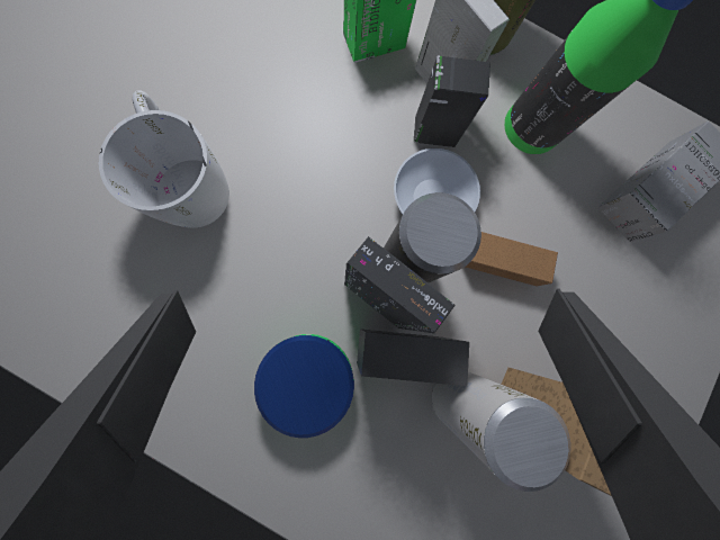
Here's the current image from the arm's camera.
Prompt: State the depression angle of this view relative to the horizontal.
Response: 82°.

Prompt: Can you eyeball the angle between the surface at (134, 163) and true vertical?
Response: 4°.

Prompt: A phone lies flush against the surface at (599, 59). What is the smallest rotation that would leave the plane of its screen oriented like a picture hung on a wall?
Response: 27°.

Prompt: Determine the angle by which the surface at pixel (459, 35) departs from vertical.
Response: 0°.

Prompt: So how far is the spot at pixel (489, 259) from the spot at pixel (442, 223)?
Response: 13 centimeters.

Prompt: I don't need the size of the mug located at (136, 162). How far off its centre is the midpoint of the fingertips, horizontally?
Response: 19 centimeters.

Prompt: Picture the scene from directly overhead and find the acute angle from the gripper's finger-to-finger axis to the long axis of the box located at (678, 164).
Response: 40°.

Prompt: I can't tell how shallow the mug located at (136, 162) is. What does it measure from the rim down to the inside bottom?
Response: 7 centimeters.

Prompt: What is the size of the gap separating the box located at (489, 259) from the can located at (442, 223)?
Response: 3 centimeters.

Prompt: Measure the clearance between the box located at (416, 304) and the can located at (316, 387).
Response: 5 centimeters.

